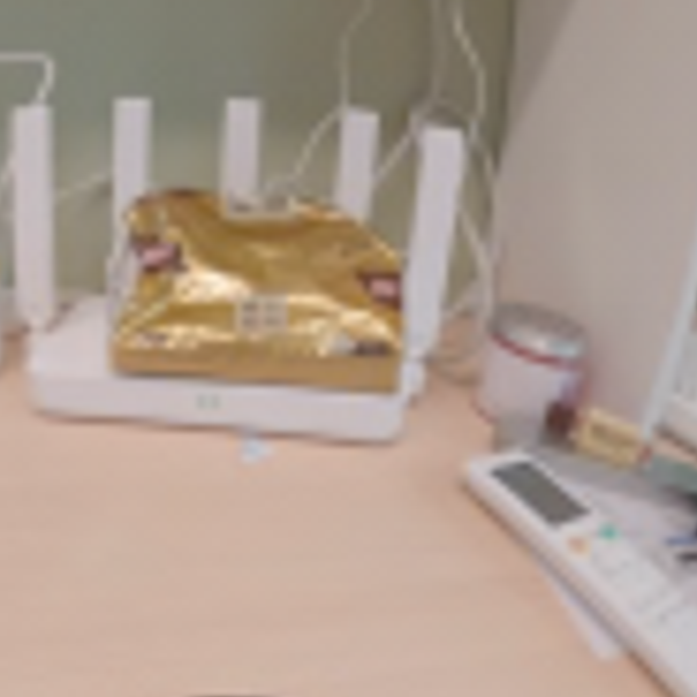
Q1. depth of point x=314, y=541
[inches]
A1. 11.7

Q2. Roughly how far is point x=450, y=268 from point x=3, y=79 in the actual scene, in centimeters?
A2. 40.6

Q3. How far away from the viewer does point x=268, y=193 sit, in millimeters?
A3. 536

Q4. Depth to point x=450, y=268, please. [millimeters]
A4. 596

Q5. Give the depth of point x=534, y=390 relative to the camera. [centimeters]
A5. 41.4

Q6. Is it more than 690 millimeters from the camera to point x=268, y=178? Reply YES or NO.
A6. NO.

